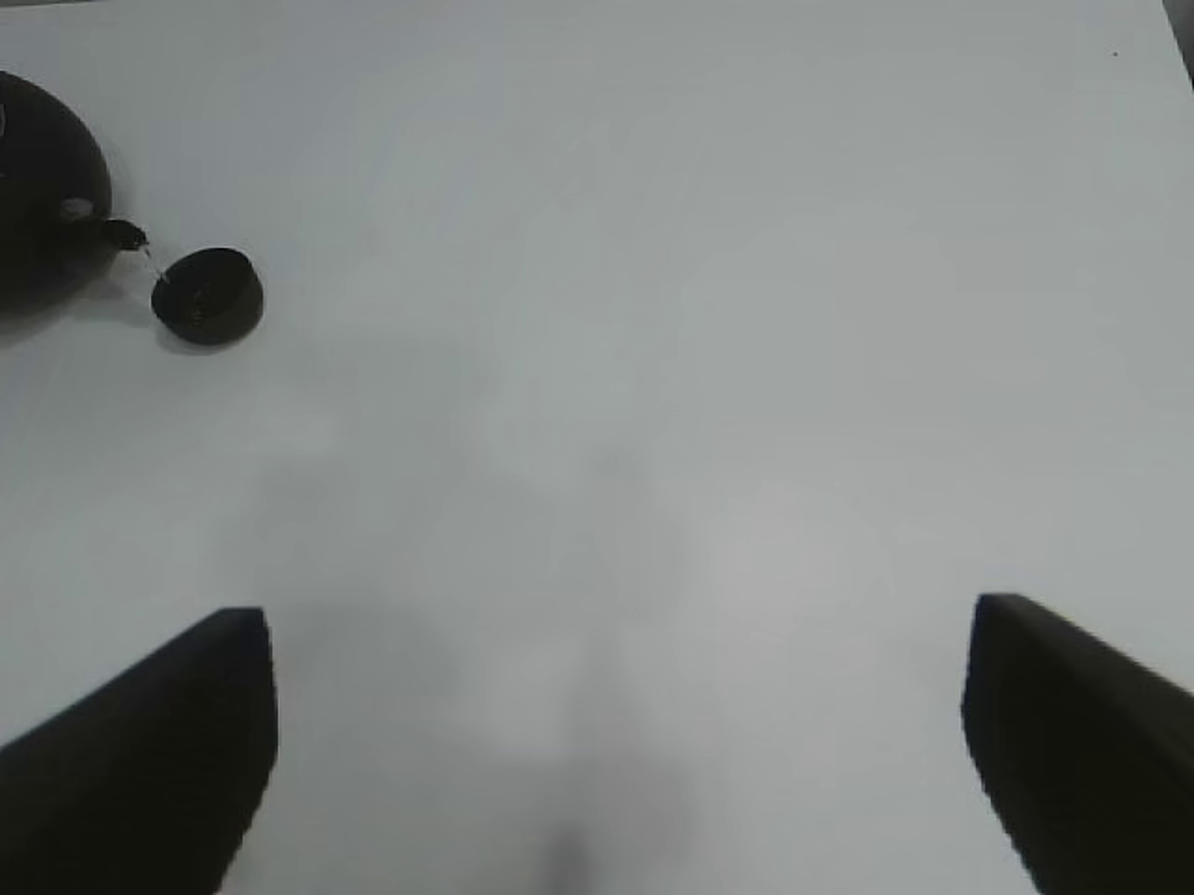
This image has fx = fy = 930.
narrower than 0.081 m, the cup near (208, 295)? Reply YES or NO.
YES
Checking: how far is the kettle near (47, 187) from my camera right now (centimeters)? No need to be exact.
41 cm
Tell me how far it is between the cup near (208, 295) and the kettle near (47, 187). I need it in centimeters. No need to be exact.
8 cm
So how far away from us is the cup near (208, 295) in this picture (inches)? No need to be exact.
17 in
